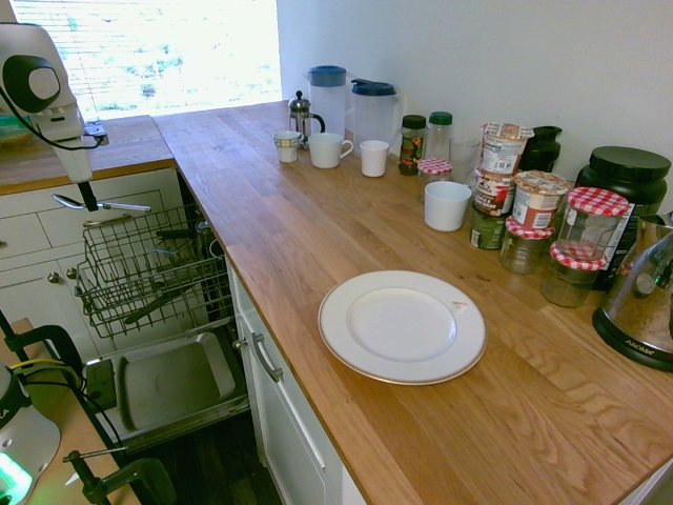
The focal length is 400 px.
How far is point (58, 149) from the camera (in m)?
0.716
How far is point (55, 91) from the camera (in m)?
0.680
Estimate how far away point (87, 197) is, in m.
0.852
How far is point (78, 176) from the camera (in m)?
0.746
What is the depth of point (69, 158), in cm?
72.8
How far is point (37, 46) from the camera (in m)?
0.670
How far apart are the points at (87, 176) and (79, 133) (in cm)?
7.8
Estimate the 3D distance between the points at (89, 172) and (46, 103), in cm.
13.2
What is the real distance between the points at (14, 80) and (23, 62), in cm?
3.5
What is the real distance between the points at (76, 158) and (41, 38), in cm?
19.9
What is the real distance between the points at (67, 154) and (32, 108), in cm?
9.4
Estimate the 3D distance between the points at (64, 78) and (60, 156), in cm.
14.3
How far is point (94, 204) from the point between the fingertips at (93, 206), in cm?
1.2
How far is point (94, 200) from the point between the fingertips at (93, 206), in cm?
2.2
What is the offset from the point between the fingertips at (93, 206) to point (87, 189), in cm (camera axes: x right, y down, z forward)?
1.1, -3.1, -3.6
